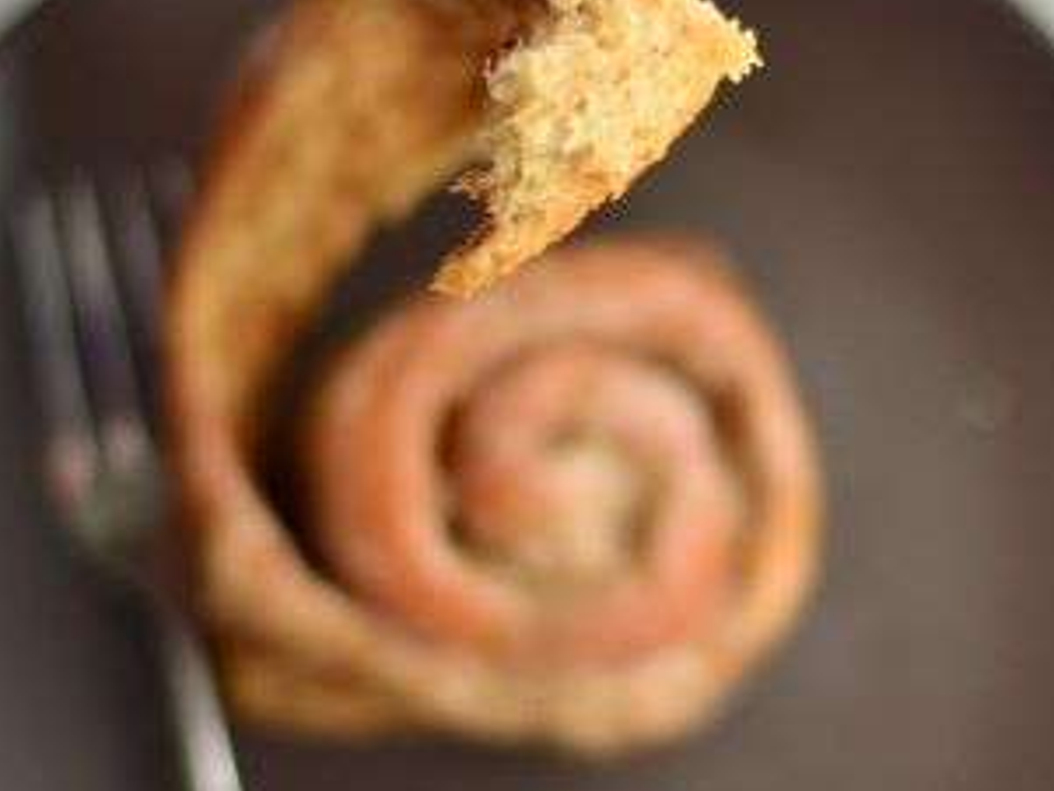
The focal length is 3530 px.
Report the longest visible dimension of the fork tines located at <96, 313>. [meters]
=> Around 0.046 meters.
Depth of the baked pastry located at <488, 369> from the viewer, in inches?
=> Around 20.3 inches.
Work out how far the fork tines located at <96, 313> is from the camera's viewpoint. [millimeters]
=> Around 498 millimeters.
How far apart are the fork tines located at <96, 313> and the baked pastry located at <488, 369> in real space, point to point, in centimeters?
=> Around 5.8 centimeters.
